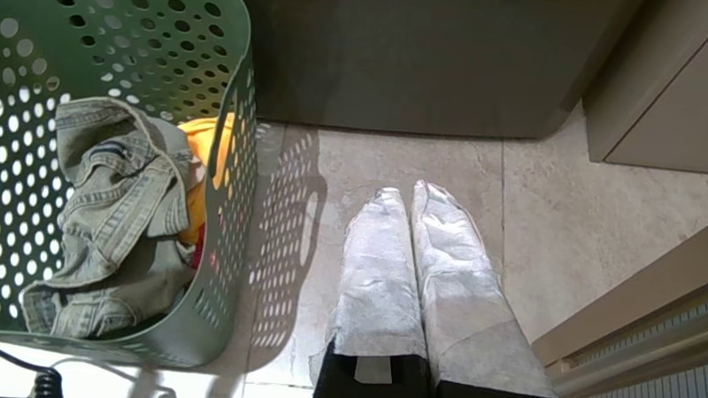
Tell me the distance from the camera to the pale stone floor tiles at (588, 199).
850 mm

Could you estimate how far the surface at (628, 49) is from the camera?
745 mm

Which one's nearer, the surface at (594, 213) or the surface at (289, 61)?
The surface at (289, 61)

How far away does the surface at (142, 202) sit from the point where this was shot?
646 mm

